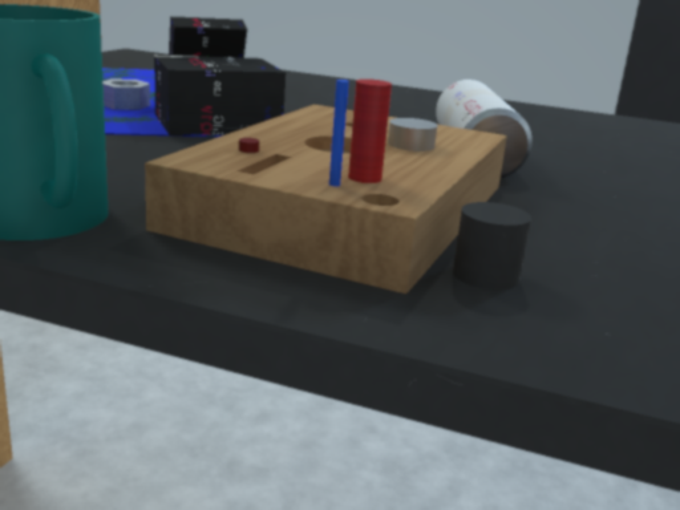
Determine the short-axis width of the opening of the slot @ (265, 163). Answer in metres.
0.010 meters

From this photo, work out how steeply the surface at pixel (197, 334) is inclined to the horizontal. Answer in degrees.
90 degrees

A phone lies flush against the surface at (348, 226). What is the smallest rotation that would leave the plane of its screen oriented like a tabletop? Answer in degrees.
90 degrees

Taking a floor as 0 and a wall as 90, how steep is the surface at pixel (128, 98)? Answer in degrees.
90 degrees

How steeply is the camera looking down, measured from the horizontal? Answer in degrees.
22 degrees

